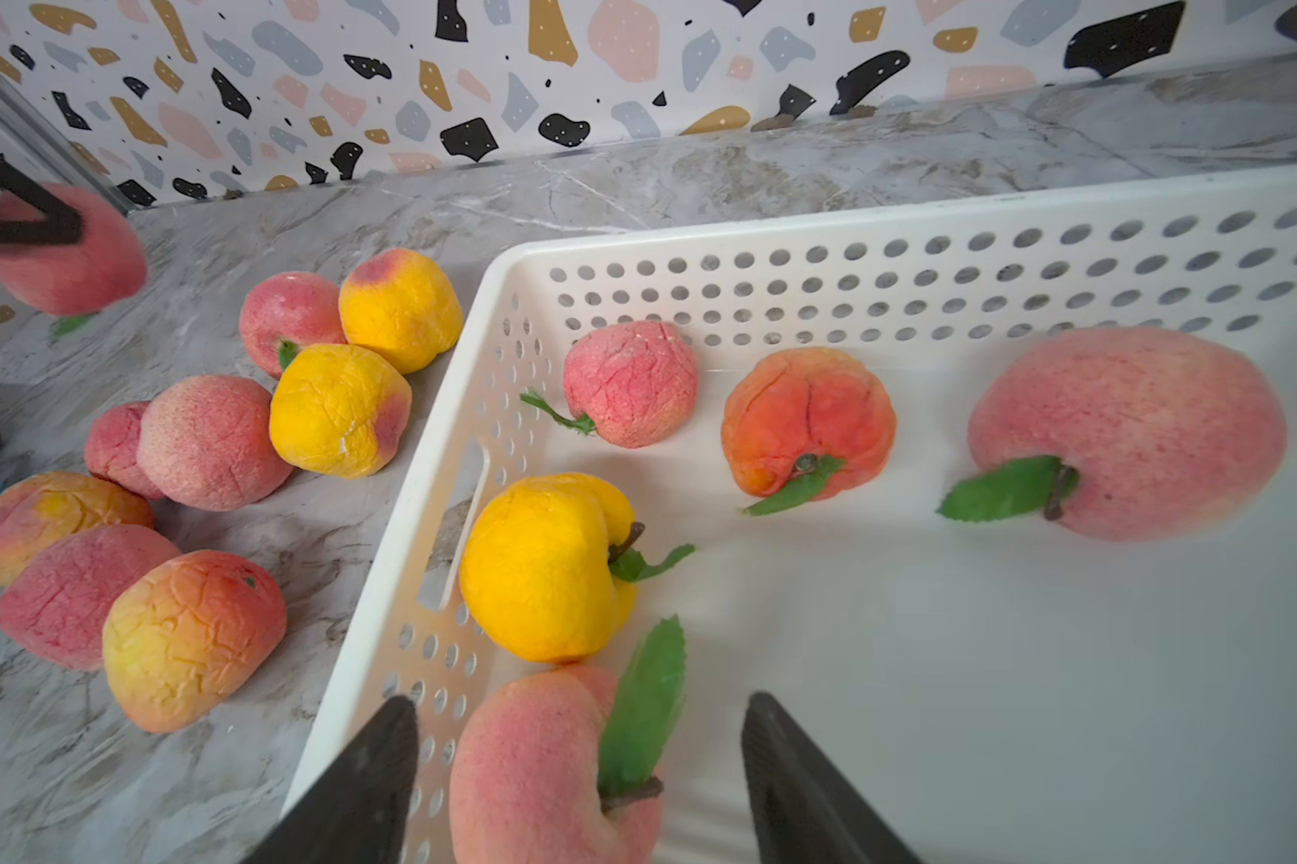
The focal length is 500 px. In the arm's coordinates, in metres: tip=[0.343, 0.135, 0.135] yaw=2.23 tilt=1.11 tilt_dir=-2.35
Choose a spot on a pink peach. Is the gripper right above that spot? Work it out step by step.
Pink peach: pixel (540, 781)
Spot straight below the gripper: (636, 758)
Gap right in the picture ≈ -0.026 m
Gap up in the picture ≈ -0.005 m
Picture right, in the arm's axes = (cos(yaw), sin(yaw)) = (cos(2.23), sin(2.23)) = (-0.612, 0.790)
Picture up, in the arm's axes = (-sin(yaw), cos(yaw)) = (-0.790, -0.612)
Move = gap right * picture right + gap up * picture up = -0.026 * (-0.612, 0.790) + (-0.005) * (-0.790, -0.612) = (0.020, -0.017) m
Target = tip + move = (0.343, 0.135) + (0.020, -0.017) = (0.363, 0.118) m
Distance to move = sqrt(0.020^2 + (-0.017)^2) = 0.026 m
Lined up (within 0.02 m)? 0.026 >= 0.02, so no
